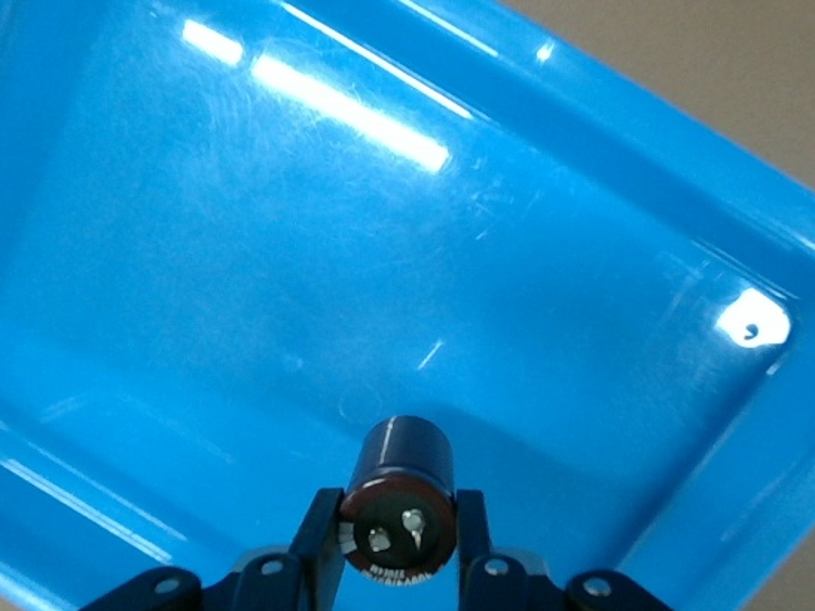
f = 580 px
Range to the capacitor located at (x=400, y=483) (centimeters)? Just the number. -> 14.9
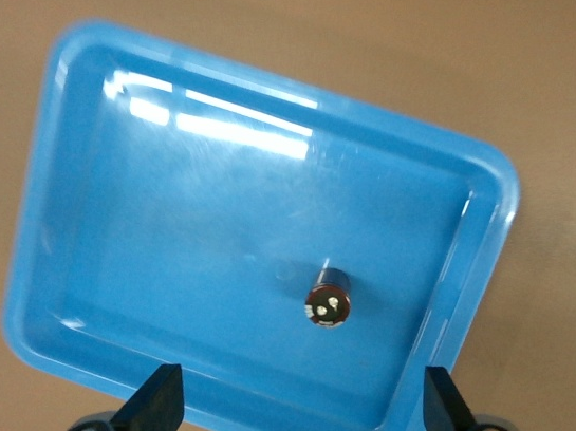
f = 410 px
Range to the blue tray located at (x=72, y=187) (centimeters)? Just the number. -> 30.9
